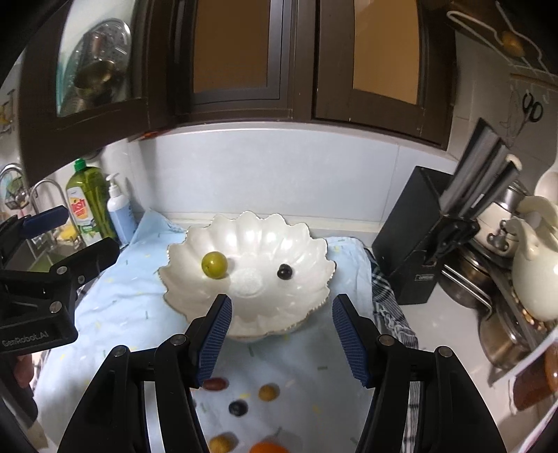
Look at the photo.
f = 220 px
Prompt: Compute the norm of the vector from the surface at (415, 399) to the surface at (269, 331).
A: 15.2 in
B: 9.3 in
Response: B: 9.3 in

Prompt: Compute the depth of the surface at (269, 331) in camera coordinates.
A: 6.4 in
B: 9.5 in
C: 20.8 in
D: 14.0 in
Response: B: 9.5 in

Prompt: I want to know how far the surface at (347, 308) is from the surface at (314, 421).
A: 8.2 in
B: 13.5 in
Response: A: 8.2 in

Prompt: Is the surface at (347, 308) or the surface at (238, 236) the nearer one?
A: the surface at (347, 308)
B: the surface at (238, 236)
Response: A: the surface at (347, 308)

